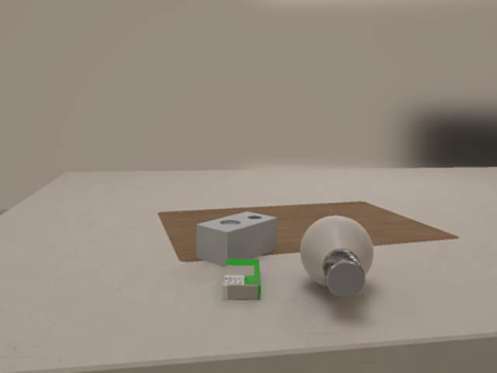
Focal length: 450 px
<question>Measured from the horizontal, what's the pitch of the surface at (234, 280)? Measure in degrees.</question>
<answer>About 0°.</answer>
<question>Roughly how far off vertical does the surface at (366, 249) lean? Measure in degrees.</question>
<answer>About 19°.</answer>
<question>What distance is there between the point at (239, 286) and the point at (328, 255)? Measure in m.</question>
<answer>About 0.067 meters.</answer>
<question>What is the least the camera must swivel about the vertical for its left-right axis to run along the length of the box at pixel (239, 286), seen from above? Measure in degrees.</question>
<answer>About 90°.</answer>
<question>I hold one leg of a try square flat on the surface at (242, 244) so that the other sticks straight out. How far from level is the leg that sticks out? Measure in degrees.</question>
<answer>About 0°.</answer>
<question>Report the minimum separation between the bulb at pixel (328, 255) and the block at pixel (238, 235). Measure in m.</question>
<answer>About 0.061 meters.</answer>
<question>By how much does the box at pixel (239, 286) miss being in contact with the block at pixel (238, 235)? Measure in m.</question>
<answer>About 0.008 meters.</answer>
